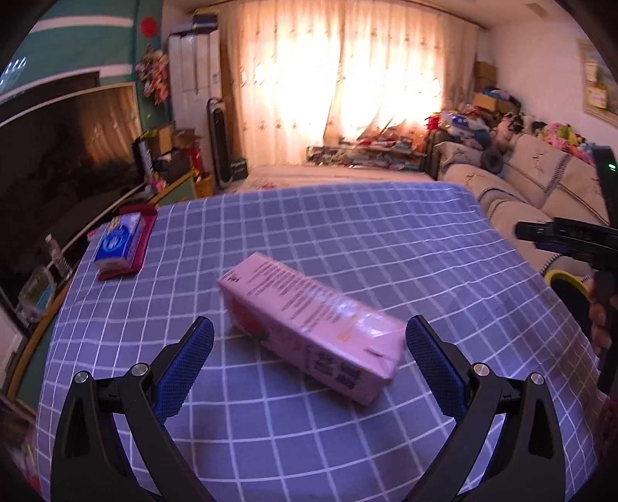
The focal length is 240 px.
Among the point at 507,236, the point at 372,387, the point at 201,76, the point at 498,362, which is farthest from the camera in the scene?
the point at 201,76

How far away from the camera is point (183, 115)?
1779 millimetres

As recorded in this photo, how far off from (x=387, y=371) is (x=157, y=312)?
18.3cm

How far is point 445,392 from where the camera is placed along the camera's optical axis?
0.064 metres

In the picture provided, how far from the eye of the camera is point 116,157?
1.180m

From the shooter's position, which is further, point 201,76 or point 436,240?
point 201,76

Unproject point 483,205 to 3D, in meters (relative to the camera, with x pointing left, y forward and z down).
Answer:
(-1.167, 1.229, -0.327)

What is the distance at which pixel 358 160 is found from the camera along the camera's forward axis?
2.268 meters

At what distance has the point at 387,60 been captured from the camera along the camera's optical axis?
1.811m

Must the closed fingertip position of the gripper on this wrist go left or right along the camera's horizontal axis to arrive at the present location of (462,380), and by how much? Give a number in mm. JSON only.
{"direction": "right", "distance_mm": 52}

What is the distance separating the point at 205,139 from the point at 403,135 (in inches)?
83.67

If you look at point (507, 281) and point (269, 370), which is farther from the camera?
point (507, 281)

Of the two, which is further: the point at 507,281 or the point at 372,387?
the point at 507,281

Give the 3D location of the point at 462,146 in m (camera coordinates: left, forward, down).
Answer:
(-1.402, 1.632, -0.976)

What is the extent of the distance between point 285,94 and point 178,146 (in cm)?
127.3

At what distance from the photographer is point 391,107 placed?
2153 mm

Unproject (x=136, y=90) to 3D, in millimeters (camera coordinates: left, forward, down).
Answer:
(1470, 1273, -1425)

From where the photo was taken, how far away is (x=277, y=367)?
0.465ft

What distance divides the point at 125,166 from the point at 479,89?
11.956 ft

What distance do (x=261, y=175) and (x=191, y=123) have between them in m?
0.906

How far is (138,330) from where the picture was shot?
15.6 centimetres

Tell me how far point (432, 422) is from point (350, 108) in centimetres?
274.2

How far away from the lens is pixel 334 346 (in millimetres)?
105

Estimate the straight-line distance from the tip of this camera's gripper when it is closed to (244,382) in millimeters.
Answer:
61

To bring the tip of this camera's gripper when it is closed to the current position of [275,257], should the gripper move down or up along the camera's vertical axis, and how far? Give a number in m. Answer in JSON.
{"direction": "up", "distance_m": 0.032}

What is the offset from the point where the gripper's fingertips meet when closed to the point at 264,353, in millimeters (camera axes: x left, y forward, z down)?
(29, 19, 32)

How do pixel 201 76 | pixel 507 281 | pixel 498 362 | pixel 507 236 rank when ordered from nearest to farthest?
pixel 498 362 < pixel 507 281 < pixel 507 236 < pixel 201 76
